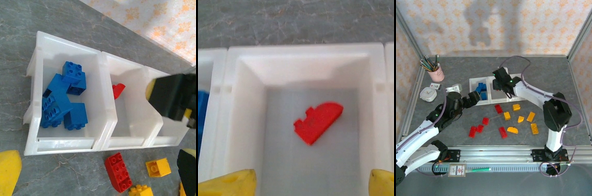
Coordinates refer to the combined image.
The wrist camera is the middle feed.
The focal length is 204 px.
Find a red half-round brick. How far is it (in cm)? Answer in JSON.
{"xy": [319, 121], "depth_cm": 18.5}
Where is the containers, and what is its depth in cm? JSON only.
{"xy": [380, 89], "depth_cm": 14.1}
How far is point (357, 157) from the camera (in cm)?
20.4
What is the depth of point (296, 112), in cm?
22.2
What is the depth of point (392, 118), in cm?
13.5
